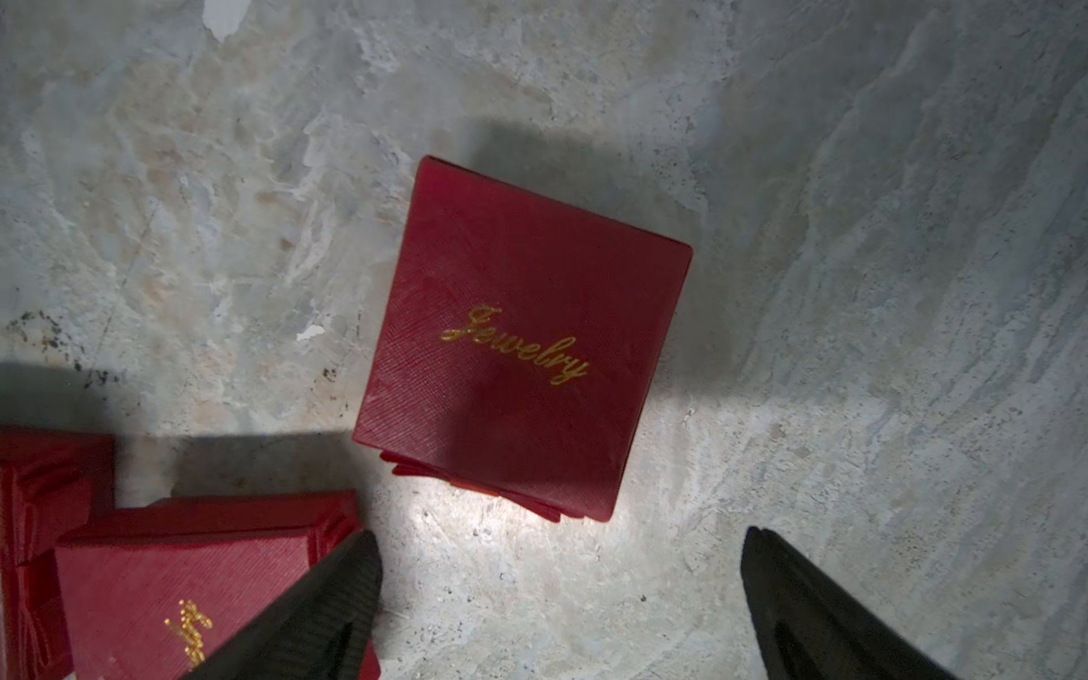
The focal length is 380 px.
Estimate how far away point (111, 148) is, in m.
0.142
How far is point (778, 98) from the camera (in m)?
0.143
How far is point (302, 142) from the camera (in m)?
0.142
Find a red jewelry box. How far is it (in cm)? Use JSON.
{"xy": [534, 296], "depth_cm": 11.2}
